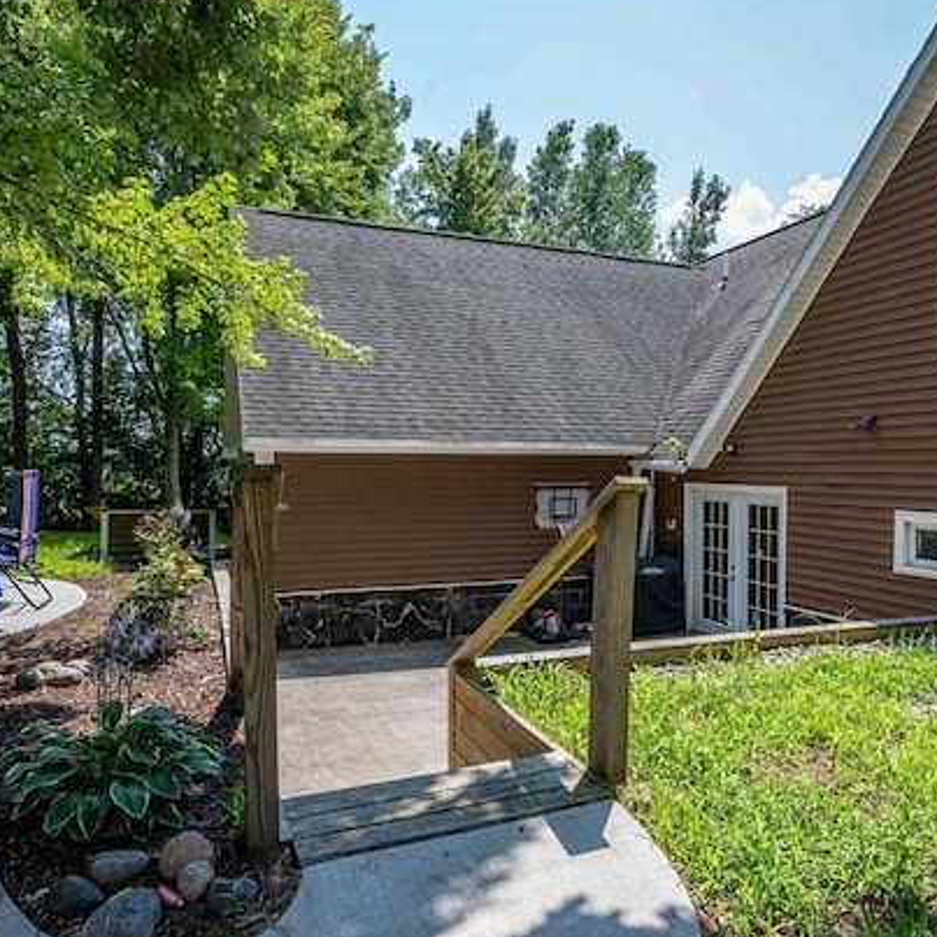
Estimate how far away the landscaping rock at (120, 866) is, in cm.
256.1
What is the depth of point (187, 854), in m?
2.59
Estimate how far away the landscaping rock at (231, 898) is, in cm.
235.4
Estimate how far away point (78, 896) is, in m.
2.38
